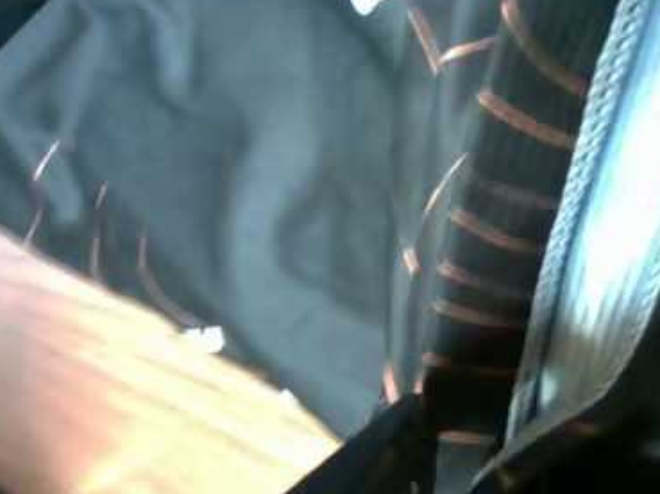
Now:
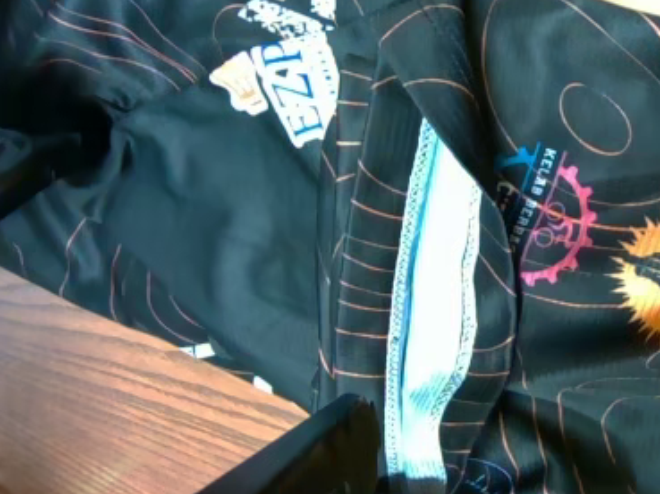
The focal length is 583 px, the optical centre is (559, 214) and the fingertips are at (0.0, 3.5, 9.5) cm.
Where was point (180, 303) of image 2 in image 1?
[176, 269]
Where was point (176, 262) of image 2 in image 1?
[169, 209]
